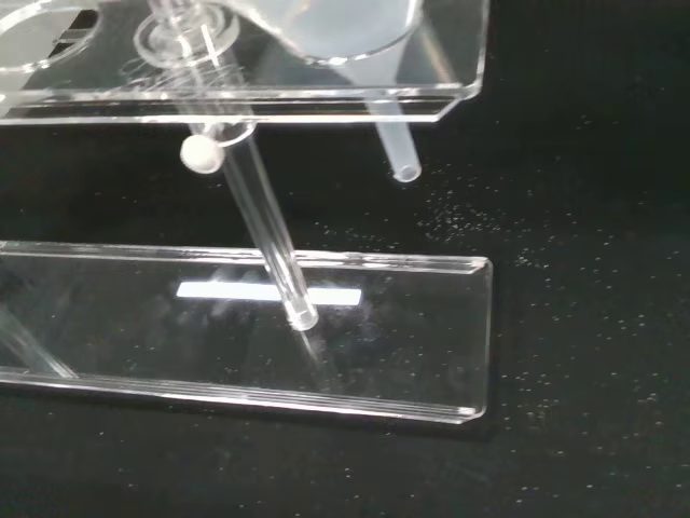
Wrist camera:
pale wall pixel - Not in frame
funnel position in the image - x=356, y=32
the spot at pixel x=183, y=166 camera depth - 470 mm
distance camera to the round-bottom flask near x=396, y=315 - Round-bottom flask not found
